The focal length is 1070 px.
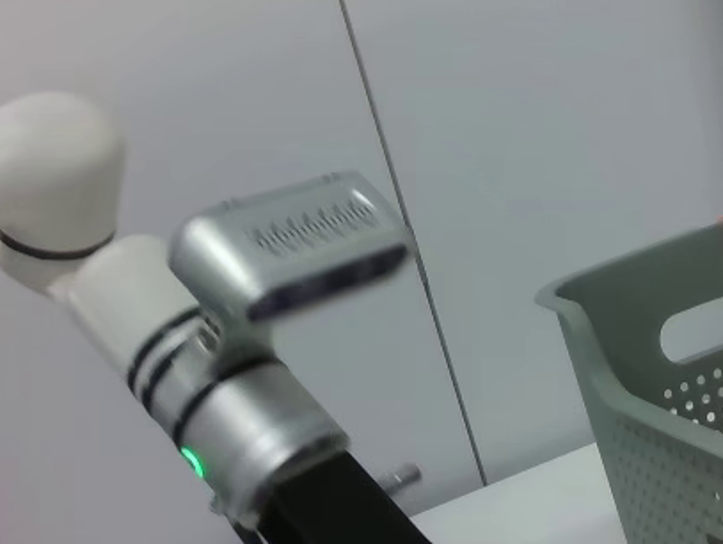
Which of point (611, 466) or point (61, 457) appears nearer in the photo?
point (611, 466)

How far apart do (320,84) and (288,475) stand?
40.4cm

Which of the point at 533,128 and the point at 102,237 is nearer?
the point at 102,237

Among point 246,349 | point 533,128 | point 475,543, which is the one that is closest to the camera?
point 246,349

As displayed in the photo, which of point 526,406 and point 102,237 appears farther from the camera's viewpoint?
point 526,406

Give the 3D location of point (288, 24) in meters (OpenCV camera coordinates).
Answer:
(-0.051, -0.176, 0.780)

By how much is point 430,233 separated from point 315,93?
136 mm

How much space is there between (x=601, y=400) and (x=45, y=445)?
1.509ft

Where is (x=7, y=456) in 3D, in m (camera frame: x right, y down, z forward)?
(-0.246, 0.129, 0.767)

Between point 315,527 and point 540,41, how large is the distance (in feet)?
1.646

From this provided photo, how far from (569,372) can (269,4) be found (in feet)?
1.205

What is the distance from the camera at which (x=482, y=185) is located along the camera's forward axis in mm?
830

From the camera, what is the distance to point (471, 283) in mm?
838

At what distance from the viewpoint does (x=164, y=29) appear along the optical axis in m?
0.761

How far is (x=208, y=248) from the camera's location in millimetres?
441

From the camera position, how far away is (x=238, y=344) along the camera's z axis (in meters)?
0.473

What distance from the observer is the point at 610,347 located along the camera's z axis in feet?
1.749

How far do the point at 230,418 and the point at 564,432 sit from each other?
465 mm

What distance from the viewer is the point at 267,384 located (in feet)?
1.561

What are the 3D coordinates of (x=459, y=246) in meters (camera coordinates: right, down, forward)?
(0.076, -0.020, 0.832)

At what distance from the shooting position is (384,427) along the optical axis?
834 mm

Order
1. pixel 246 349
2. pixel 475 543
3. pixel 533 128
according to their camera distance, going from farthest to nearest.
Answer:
pixel 533 128, pixel 475 543, pixel 246 349

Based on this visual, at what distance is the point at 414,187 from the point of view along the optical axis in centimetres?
81.8
